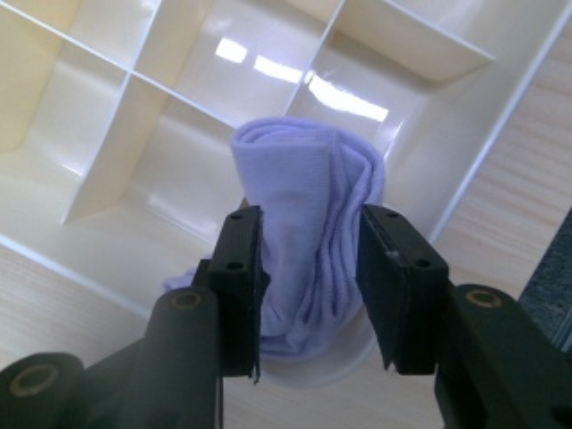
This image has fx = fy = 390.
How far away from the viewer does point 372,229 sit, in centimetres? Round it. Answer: Point 372,229 appears at a camera distance of 9 cm.
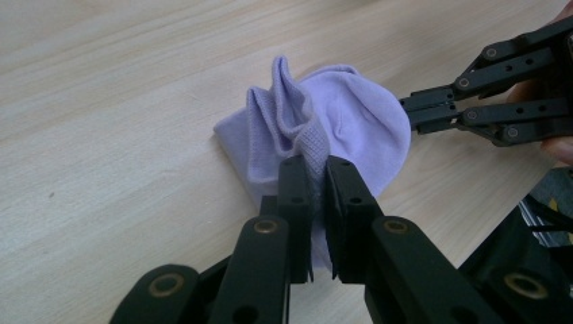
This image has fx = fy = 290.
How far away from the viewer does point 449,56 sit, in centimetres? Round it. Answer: Point 449,56 appears at a camera distance of 25 cm.
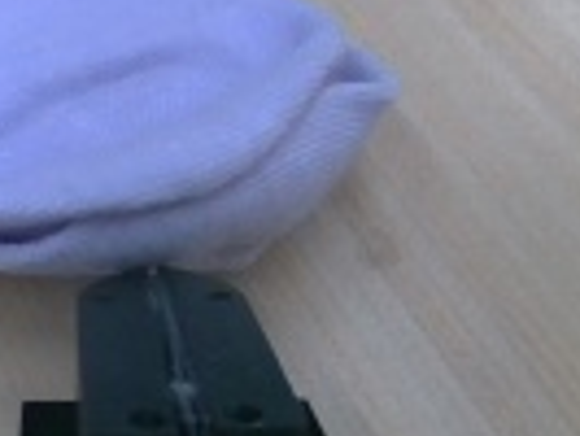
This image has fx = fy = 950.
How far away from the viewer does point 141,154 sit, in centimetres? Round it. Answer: Point 141,154 appears at a camera distance of 10 cm.
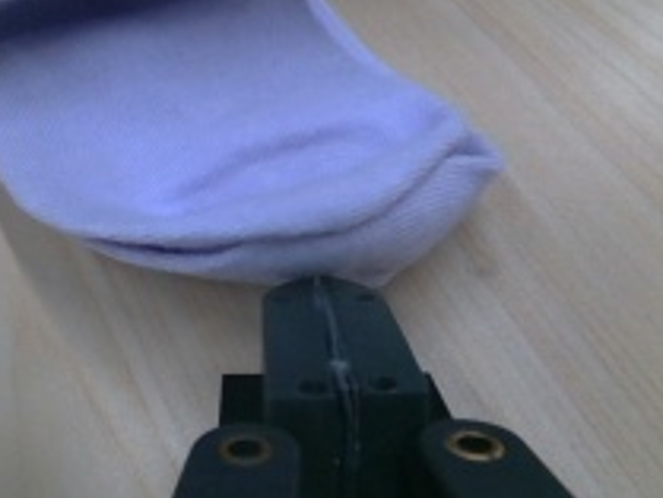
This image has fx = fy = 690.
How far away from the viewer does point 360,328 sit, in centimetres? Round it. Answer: Point 360,328 appears at a camera distance of 9 cm.
